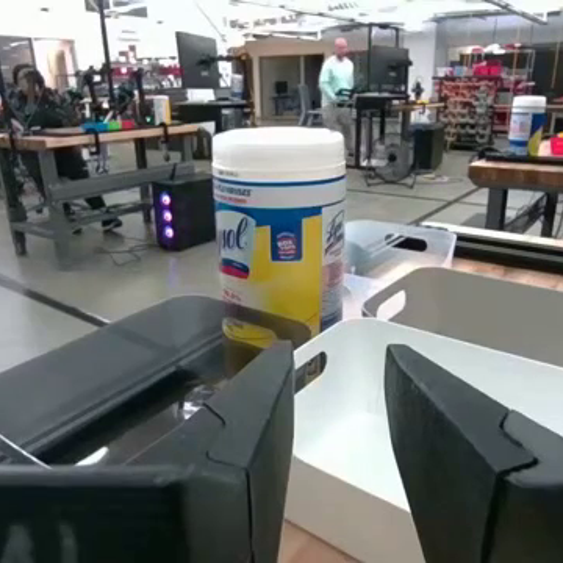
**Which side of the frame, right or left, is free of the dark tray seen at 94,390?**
Right.

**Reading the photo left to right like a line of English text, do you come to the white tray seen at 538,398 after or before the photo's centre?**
After.

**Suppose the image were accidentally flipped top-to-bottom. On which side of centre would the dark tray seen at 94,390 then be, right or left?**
Left.

